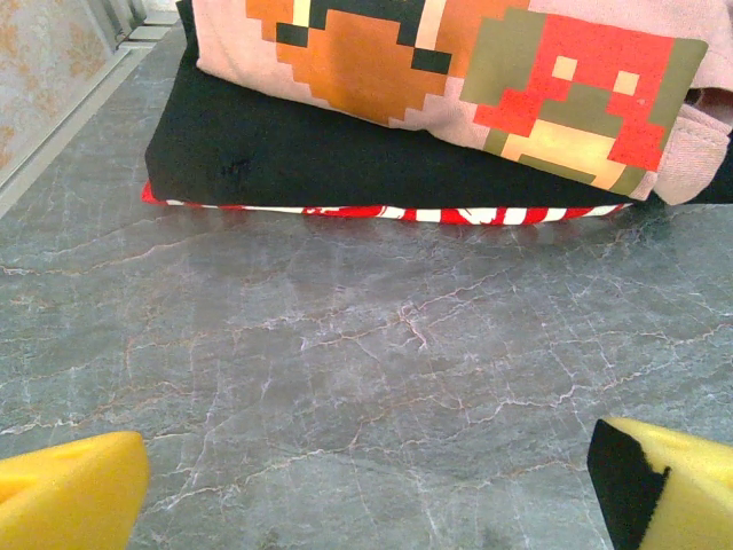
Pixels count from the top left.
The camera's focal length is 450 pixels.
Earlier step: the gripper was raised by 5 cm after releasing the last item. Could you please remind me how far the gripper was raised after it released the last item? The gripper was raised by 5 cm.
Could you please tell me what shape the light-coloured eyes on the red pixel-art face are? The eyes are roughly square.
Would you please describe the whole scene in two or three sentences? A small pile of fabric items lies at the far side of a grey, marble-patterned surface, with a pink piece bearing pixel-art faces on top, a black piece beneath it and a red-and-white edge showing at the bottom. Two yellow gripper fingers appear at the lower corners, and the surface between them and the pile is clear. A patterned wall or panel is visible at the upper left.
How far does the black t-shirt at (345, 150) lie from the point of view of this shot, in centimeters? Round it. 19
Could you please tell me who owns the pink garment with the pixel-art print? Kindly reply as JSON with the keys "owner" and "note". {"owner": null, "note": "The photo does not show who owns the garment, so I can't tell."}
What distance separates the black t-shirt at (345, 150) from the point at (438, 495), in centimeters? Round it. 14
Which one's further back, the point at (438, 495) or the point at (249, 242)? point at (249, 242)
